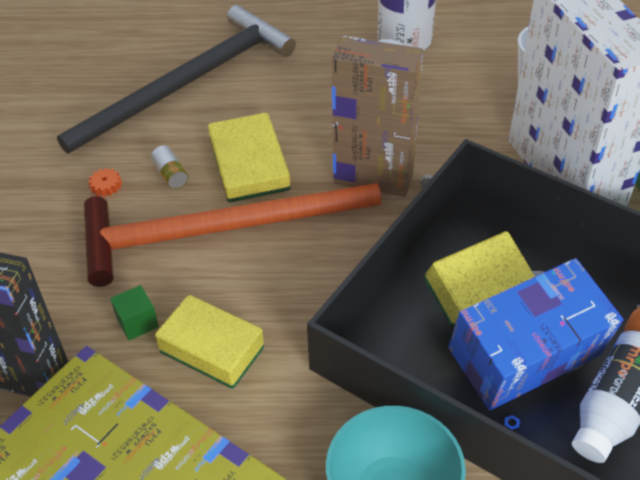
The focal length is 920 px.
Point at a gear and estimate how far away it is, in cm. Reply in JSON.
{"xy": [105, 182], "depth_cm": 105.7}
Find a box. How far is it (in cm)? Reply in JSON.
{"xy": [375, 113], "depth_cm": 96.7}
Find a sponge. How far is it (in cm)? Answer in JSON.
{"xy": [210, 341], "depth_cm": 88.1}
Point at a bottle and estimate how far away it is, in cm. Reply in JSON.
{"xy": [611, 401], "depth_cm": 77.3}
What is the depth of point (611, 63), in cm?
85.5
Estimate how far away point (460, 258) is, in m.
0.880
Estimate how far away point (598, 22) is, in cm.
89.6
